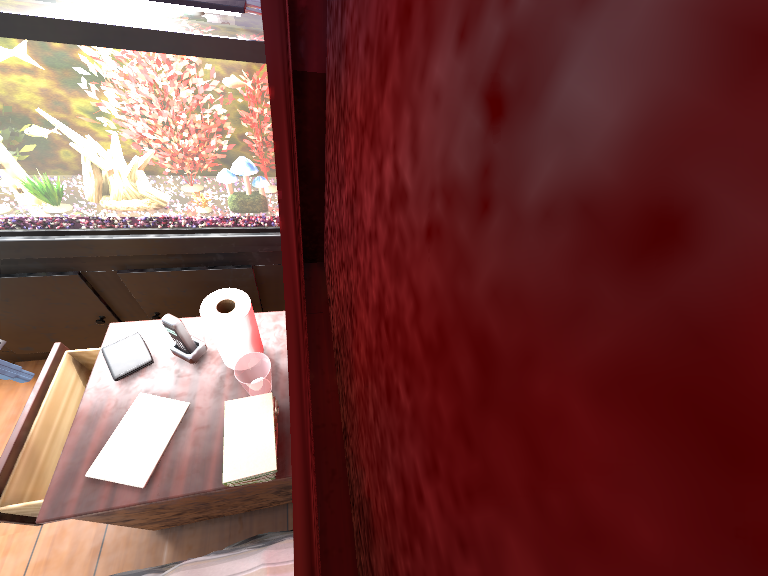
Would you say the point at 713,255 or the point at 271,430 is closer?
the point at 713,255

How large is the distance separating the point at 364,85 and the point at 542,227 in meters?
0.519

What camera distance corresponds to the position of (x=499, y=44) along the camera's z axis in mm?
191

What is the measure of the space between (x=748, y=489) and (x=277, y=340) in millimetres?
990

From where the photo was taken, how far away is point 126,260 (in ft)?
3.444

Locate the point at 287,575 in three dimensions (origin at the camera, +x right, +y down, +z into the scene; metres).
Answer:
(-0.180, 0.536, 0.607)

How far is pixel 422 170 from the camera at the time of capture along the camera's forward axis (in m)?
0.321

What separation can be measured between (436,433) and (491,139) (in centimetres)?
26.7

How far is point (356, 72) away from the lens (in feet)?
2.046

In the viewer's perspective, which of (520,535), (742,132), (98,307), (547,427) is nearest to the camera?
(742,132)

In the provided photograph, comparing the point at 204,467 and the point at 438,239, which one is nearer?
the point at 438,239

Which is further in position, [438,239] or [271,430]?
[271,430]

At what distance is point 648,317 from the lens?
117mm

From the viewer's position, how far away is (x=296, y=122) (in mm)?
1297

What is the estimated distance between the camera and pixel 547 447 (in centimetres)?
17.1

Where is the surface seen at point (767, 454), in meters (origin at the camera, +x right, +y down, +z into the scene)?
(0.104, 0.045, 0.088)

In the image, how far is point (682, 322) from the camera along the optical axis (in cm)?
10.6

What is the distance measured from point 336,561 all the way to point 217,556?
61.2cm

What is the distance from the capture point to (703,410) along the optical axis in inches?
4.01

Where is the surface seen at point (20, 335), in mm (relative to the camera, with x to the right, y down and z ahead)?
(-1340, 175, 1200)

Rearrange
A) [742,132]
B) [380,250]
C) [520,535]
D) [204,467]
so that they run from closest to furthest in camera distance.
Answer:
[742,132], [520,535], [380,250], [204,467]

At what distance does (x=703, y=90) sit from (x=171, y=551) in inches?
60.67

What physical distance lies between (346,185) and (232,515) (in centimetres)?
118.3
